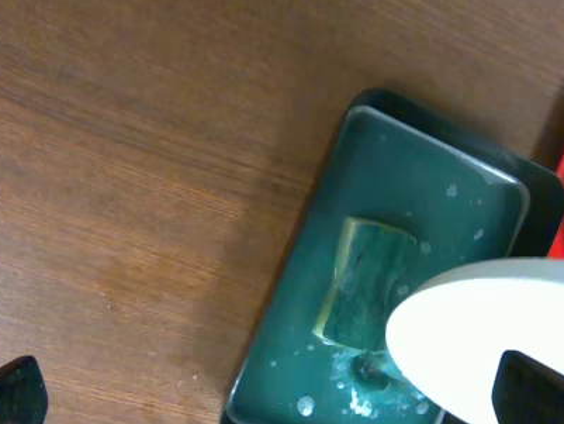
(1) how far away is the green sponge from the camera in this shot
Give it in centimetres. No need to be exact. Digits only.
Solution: 35
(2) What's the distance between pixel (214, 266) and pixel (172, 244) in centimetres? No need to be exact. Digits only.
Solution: 4
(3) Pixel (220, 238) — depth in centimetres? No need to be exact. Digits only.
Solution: 34
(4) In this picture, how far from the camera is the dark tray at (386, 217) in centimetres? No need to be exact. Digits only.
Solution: 36
